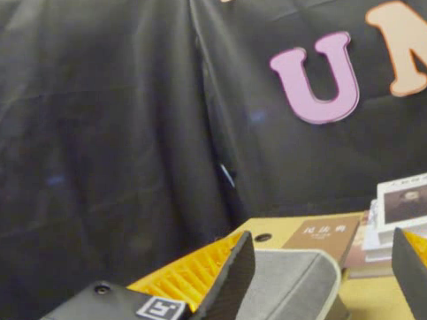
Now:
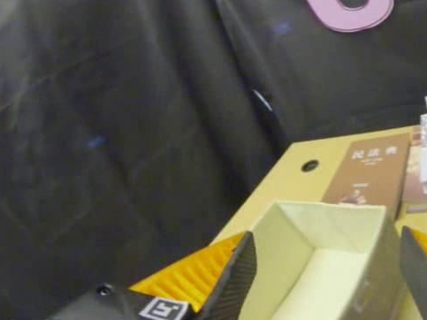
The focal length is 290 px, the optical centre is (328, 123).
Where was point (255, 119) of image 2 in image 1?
[218, 191]
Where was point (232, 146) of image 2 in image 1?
[191, 208]
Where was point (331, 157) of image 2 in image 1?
[283, 232]
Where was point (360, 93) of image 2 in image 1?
[317, 178]
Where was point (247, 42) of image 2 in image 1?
[222, 117]
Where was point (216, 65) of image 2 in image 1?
[190, 132]
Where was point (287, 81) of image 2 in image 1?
[252, 160]
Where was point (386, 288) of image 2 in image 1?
out of view
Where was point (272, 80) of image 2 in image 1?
[238, 157]
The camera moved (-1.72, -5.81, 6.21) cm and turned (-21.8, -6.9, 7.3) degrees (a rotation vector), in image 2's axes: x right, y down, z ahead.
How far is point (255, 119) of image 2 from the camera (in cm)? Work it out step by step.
In image 1: (218, 191)
Lens distortion: too large to triangulate
Depth by eye ≈ 104.8 cm
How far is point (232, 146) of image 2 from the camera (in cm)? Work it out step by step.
In image 1: (191, 208)
Lens distortion: too large to triangulate
Depth by eye ≈ 100.0 cm
